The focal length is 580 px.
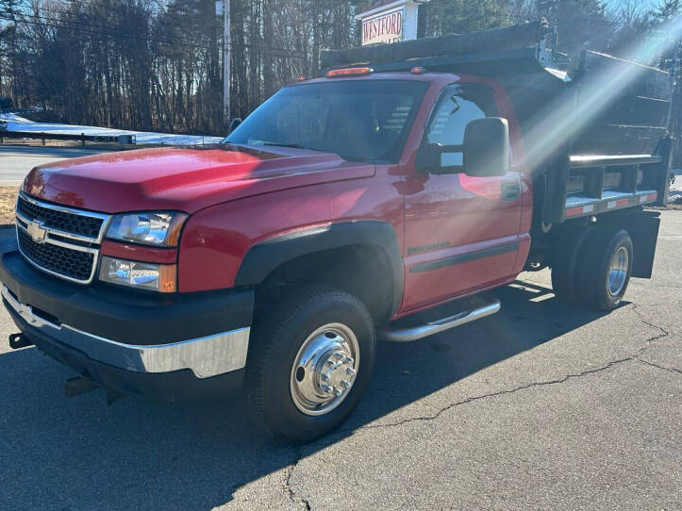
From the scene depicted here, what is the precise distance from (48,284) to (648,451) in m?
3.38

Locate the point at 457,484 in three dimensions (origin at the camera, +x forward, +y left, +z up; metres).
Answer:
(2.93, -0.58, -1.15)

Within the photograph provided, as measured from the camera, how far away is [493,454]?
321 cm

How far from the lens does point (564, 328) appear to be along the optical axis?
542 centimetres

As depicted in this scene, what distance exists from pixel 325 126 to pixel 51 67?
159ft

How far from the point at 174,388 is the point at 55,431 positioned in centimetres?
112

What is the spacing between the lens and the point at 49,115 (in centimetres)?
4519

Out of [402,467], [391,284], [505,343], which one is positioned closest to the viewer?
[402,467]

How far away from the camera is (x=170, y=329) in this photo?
252cm

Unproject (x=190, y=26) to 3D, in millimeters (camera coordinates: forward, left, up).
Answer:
(41053, 10692, 16208)

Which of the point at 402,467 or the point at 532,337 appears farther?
the point at 532,337

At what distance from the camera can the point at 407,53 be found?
5.50 m

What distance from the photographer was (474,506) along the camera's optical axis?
2754 millimetres

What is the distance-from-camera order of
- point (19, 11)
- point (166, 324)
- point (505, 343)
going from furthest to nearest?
point (19, 11) > point (505, 343) > point (166, 324)

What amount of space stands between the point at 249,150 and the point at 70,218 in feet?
4.23

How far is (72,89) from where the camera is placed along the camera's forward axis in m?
44.5

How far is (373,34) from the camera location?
15303 millimetres

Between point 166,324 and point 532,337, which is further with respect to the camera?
point 532,337

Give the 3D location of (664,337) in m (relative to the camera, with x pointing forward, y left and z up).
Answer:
(5.19, -2.88, -0.73)

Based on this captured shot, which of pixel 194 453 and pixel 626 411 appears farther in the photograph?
pixel 626 411

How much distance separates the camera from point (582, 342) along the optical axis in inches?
198

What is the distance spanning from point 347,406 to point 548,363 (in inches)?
76.1

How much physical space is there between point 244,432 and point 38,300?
132 centimetres
